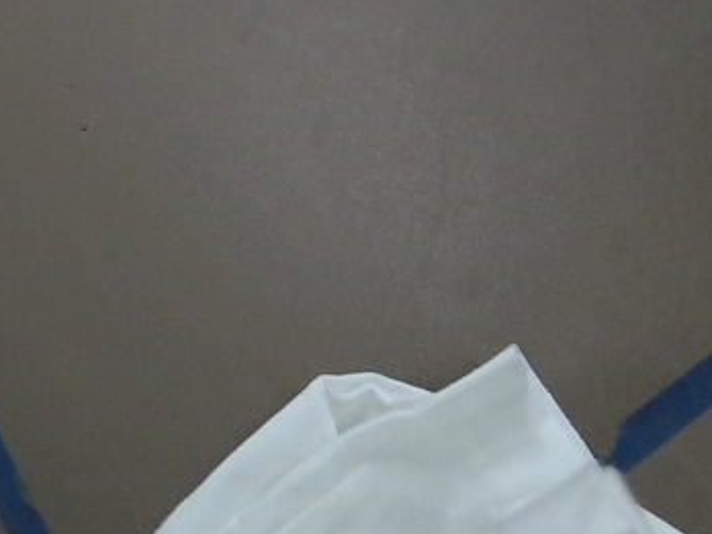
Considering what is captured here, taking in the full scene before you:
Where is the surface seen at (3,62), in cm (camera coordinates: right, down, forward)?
(-12.9, -7.5, 33.6)

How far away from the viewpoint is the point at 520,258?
265 mm

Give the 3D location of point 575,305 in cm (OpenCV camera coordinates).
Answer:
(5.8, 1.0, 25.5)

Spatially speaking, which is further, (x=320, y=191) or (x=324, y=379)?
(x=320, y=191)

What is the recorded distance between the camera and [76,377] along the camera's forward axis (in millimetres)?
270

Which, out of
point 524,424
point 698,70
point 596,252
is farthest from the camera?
point 698,70

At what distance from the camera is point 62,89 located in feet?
1.066

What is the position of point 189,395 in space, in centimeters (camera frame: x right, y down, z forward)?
(-4.6, 3.5, 26.1)

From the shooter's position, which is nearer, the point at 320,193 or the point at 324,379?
the point at 324,379

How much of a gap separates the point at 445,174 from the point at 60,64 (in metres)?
0.148

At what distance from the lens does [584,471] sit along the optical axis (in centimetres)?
22.4

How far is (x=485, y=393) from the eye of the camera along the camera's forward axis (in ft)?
0.777

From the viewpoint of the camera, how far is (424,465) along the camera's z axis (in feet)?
0.758

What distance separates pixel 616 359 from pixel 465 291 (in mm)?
43

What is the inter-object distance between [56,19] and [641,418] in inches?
9.65

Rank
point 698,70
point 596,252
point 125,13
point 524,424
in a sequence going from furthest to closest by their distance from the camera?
point 125,13
point 698,70
point 596,252
point 524,424

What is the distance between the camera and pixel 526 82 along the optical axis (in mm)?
293

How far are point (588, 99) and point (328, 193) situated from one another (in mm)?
83

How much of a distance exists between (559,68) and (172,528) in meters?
0.176

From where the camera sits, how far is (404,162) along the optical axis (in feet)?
0.941

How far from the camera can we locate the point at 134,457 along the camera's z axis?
0.255m

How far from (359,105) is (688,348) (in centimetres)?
12.2

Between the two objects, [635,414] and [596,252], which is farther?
[596,252]
